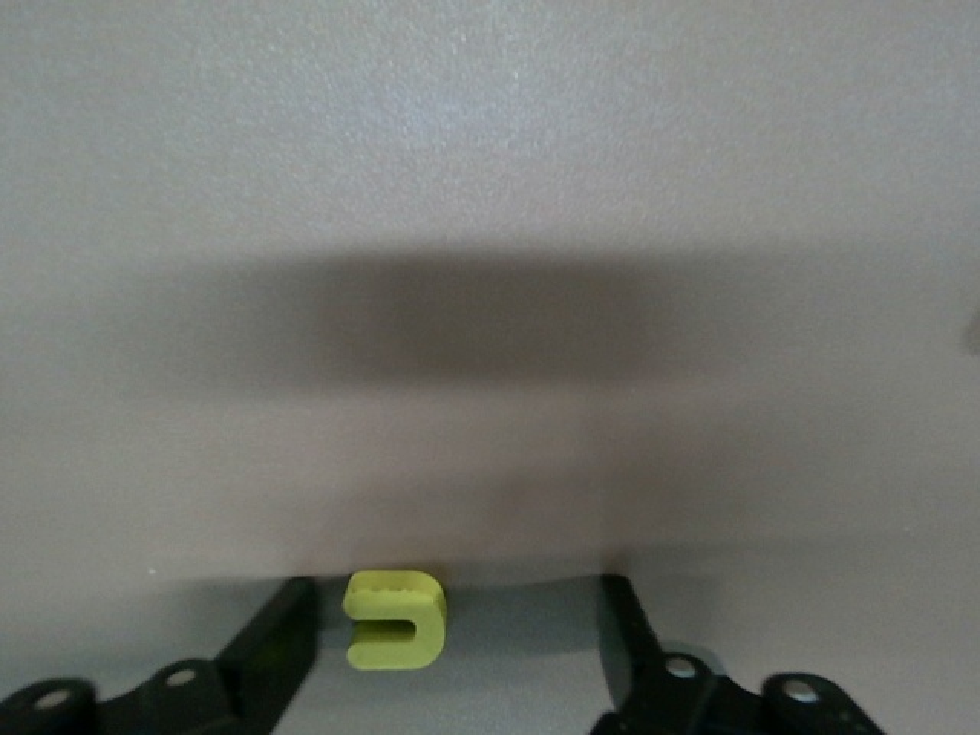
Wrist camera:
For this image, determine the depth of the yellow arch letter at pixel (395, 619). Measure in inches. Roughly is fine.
~6 in

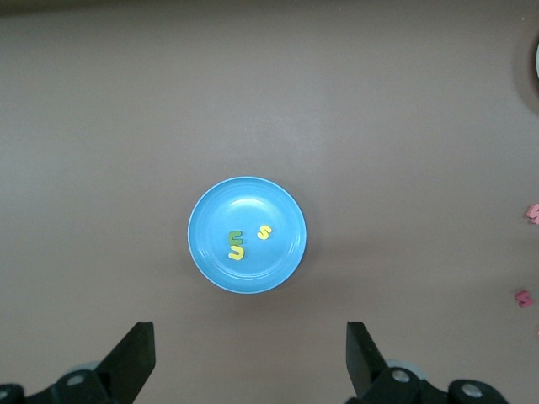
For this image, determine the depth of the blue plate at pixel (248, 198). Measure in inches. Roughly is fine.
~22 in

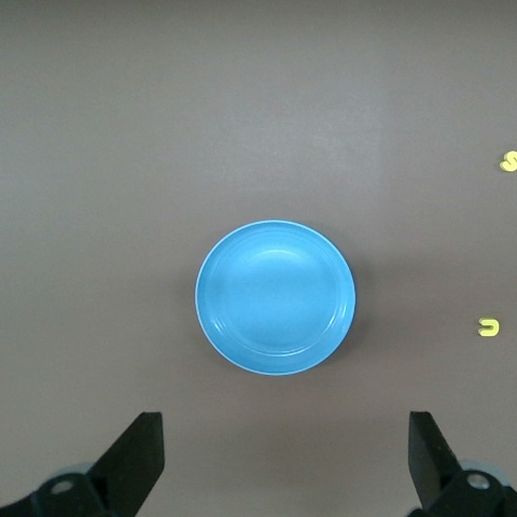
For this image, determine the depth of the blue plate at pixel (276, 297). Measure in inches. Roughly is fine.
~21 in

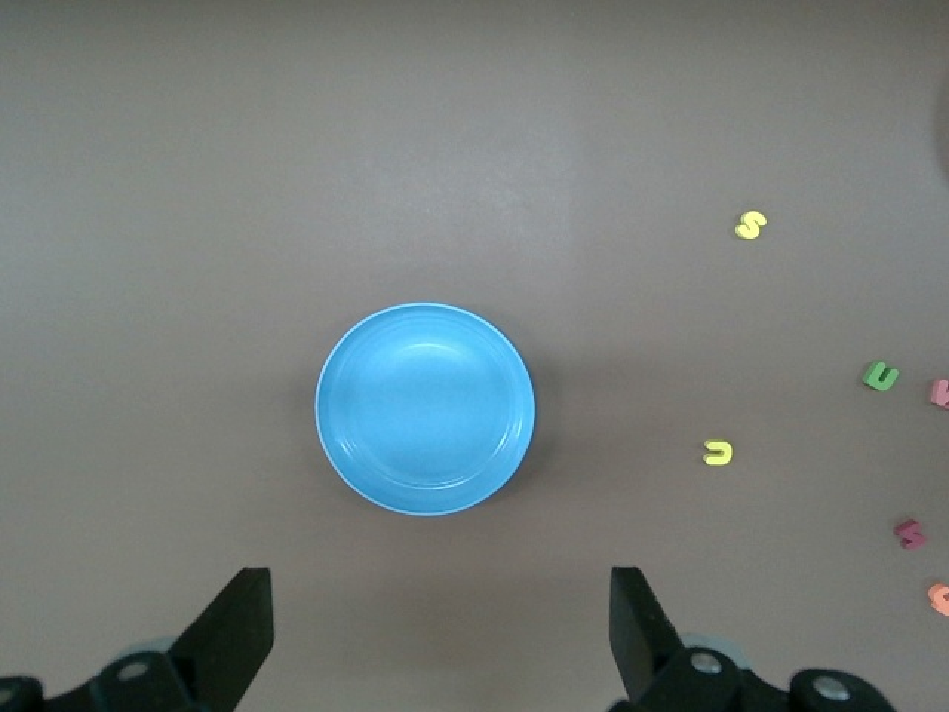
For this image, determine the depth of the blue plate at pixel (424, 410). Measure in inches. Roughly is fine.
~21 in

